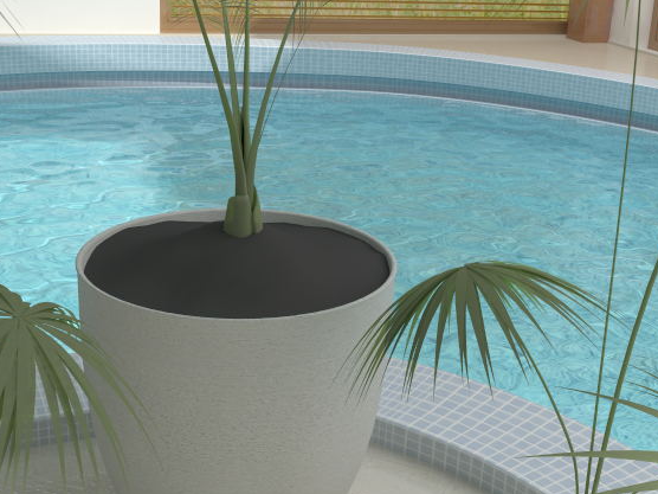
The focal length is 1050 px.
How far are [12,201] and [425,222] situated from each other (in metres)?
2.06

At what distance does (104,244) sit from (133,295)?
0.94ft

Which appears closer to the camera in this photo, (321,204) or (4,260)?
(4,260)

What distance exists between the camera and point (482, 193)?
19.4ft

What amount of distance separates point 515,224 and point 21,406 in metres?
4.25

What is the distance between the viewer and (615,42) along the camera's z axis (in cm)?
993

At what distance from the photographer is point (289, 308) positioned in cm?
202

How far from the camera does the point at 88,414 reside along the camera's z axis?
275 centimetres

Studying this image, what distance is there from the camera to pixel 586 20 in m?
9.86

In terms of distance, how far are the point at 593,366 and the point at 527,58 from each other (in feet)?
17.9

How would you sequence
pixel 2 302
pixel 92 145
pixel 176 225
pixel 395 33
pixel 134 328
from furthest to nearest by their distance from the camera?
pixel 395 33
pixel 92 145
pixel 176 225
pixel 134 328
pixel 2 302

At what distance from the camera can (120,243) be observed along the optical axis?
7.64ft

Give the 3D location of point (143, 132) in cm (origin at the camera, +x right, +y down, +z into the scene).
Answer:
(-117, -73, 683)

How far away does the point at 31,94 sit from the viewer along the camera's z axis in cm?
768

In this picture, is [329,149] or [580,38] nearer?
[329,149]

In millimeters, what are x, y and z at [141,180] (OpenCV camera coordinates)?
(-1013, -362, 5823)

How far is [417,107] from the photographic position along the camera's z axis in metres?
7.98

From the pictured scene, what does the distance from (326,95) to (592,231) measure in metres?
3.36

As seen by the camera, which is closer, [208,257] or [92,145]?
[208,257]

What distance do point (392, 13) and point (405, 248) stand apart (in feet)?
37.5

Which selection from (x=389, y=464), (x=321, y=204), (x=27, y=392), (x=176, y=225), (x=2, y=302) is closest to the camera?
(x=27, y=392)

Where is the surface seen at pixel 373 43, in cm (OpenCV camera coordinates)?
(39, -178, 915)

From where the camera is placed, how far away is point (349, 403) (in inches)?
83.4
